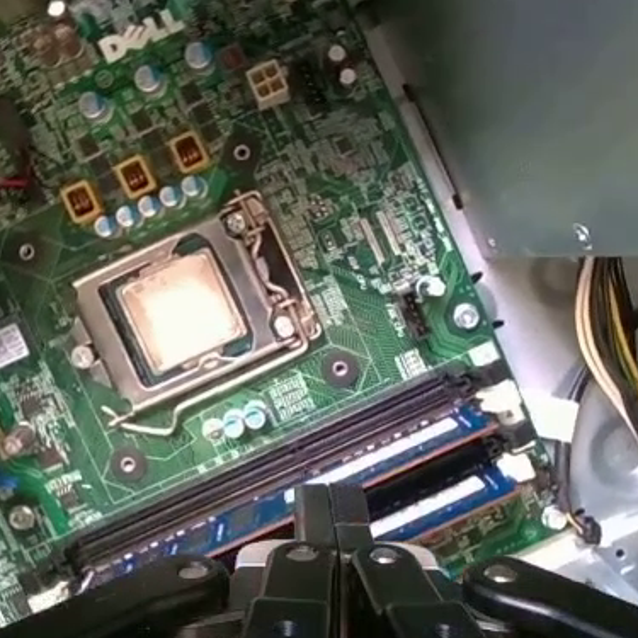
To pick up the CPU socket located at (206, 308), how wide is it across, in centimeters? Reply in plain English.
A gripper closing on the CPU socket located at (206, 308) needs an opening of about 7.0 cm.

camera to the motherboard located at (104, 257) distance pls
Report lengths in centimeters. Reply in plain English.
The motherboard located at (104, 257) lies at roughly 21.2 cm from the camera.

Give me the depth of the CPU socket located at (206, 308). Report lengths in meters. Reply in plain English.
In camera coordinates, the CPU socket located at (206, 308) has a depth of 0.209 m.

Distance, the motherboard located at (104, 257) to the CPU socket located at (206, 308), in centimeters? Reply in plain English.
Measured in 3D, the distance from the motherboard located at (104, 257) to the CPU socket located at (206, 308) is 3.6 cm.

